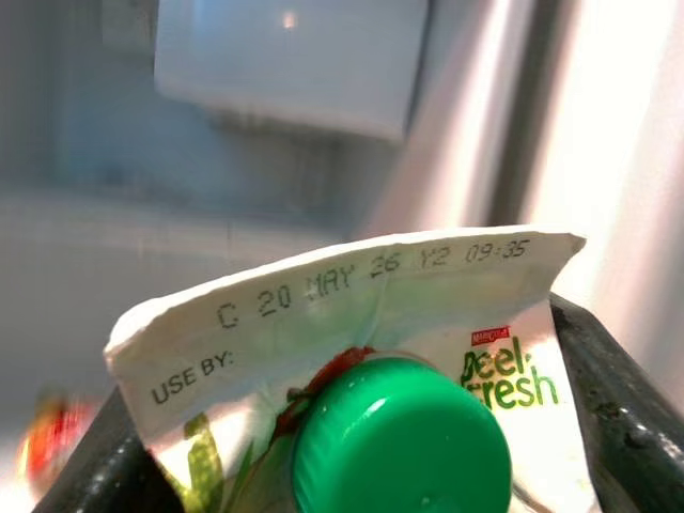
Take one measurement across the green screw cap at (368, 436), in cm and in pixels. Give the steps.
Real size: about 3.1 cm
Endpoints: (296, 436), (503, 436)
Size in the image = 503 - 296 = 207 px
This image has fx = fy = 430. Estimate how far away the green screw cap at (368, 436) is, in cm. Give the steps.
Distance from the camera = focal length * real size / size in the image = 430 * 3.1 / 207 = 6.4 cm
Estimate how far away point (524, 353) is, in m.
0.076
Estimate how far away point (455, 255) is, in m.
0.068
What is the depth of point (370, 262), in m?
0.063
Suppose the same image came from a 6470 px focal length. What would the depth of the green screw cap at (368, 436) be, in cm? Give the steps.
Distance from the camera = focal length * real size / size in the image = 6470 * 3.1 / 207 = 96.9 cm
